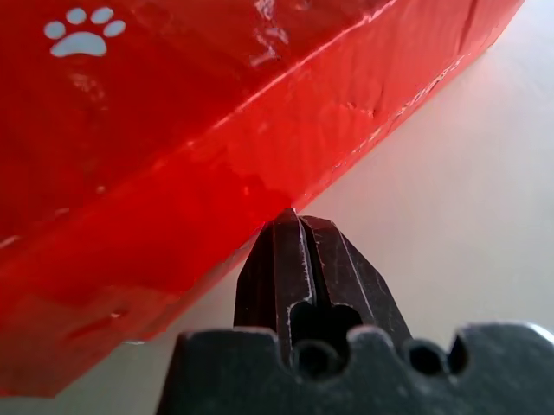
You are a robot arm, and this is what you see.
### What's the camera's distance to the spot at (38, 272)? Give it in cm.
About 6.8 cm.

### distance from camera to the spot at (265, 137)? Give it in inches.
3.2 in from the camera.

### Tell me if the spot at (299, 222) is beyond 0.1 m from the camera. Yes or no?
no

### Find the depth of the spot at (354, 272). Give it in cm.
Approximately 6.9 cm.

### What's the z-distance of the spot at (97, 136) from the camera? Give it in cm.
7.0 cm, roughly.

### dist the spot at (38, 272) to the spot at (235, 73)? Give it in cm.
It comes to 5.7 cm.

